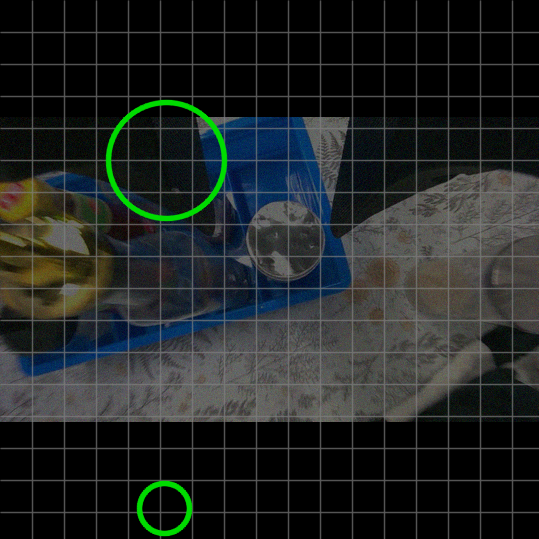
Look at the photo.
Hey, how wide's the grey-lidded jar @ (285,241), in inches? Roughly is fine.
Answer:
2 inches
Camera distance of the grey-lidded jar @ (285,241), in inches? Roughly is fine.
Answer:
8 inches
